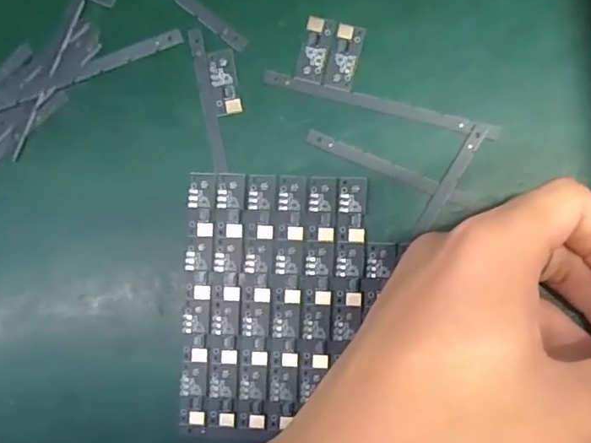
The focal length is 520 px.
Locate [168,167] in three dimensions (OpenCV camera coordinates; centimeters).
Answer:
(-5.0, -2.1, 22.4)

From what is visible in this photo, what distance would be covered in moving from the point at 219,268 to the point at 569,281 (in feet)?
0.439

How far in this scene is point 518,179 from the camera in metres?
0.200

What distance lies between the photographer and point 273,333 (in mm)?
208

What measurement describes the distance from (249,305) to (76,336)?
0.071 meters

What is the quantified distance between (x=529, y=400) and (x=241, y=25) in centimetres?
17.9

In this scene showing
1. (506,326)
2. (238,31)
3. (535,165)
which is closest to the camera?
(506,326)

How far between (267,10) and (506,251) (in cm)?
14.4

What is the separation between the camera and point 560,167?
0.650 ft

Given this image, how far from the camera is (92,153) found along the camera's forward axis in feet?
0.764

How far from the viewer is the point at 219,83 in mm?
224

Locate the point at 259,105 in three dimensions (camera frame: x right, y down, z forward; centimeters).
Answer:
(-1.3, -4.6, 22.1)

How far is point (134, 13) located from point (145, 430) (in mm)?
172

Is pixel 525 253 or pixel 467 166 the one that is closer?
pixel 525 253

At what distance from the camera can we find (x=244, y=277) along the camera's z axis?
0.214 meters

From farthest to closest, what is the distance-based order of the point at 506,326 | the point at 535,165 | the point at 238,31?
1. the point at 238,31
2. the point at 535,165
3. the point at 506,326

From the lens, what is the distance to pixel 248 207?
216 mm

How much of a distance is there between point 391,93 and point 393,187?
3.8cm

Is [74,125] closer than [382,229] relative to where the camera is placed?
No

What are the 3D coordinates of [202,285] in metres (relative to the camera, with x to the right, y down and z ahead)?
(-0.037, 0.027, 0.217)

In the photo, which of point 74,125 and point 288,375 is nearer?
point 288,375

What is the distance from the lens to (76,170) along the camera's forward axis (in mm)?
233

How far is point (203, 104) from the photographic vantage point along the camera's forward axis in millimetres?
226
